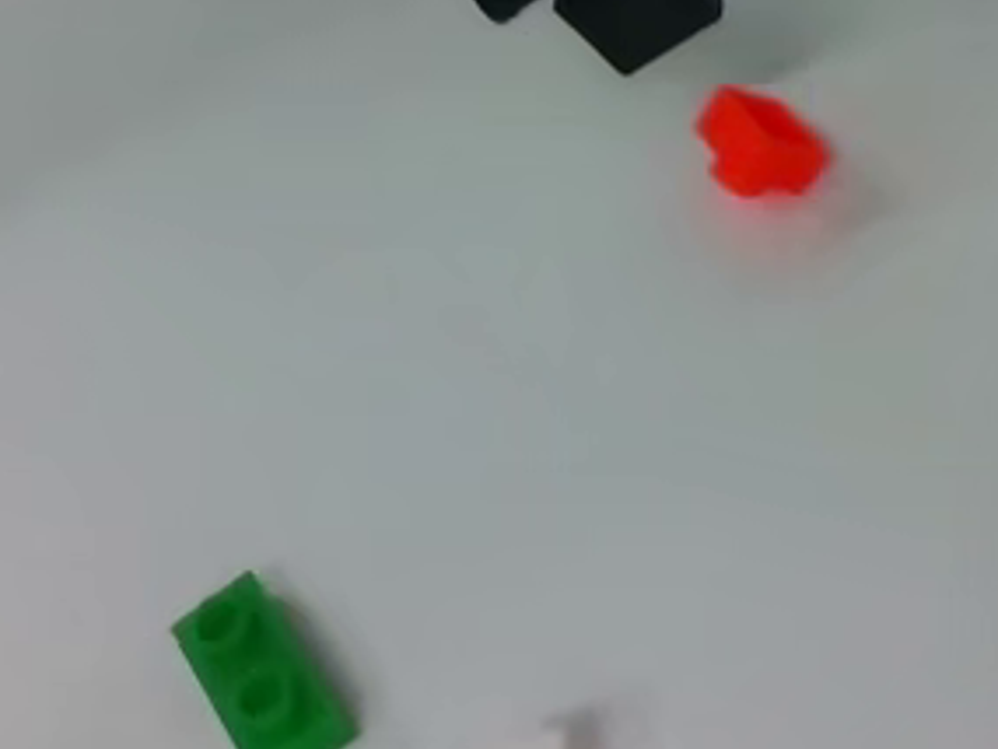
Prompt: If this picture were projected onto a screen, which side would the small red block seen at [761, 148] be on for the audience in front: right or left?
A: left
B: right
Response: B

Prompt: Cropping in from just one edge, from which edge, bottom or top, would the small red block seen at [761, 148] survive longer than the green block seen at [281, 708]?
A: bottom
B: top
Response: A

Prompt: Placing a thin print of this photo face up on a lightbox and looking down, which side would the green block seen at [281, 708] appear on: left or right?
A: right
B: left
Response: B

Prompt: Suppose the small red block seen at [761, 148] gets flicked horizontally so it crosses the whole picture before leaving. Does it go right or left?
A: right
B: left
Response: B

